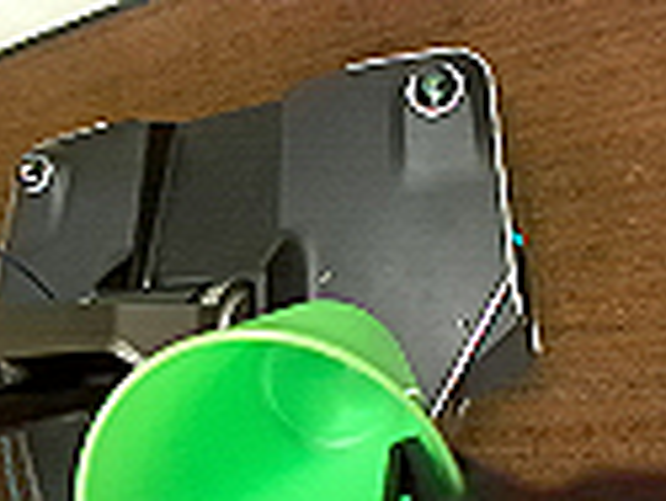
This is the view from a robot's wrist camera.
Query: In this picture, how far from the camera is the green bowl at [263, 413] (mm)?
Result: approx. 182 millimeters
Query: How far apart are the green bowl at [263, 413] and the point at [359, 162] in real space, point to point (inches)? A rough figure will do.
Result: approx. 14 inches
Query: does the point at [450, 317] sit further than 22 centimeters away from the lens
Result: yes
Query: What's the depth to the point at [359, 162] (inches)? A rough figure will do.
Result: approx. 19 inches
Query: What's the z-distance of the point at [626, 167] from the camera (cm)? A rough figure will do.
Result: approx. 54 centimeters
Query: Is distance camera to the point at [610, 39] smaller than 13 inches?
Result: no
